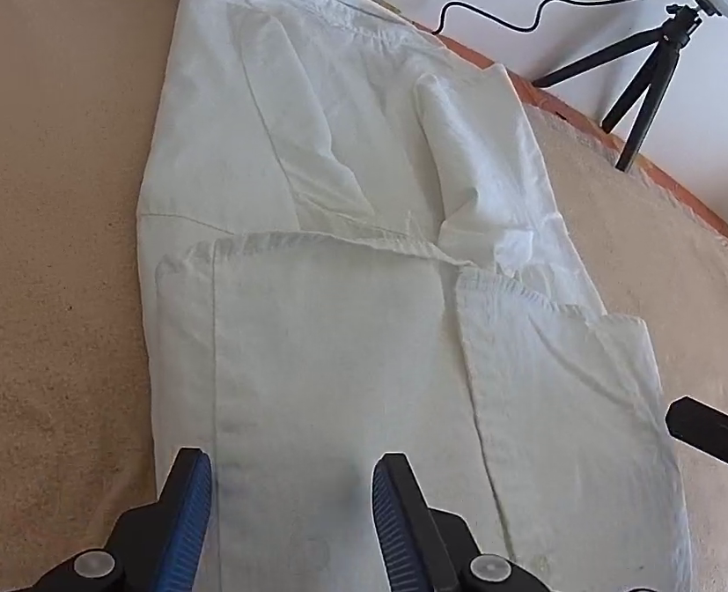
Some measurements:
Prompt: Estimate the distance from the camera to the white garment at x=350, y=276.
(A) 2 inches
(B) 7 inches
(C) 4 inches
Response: B

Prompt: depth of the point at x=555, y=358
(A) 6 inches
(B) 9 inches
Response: B

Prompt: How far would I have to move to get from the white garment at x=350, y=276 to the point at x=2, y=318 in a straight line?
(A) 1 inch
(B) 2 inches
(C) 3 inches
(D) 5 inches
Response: D

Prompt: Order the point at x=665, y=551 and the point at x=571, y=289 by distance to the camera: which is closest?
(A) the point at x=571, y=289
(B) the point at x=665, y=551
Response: B

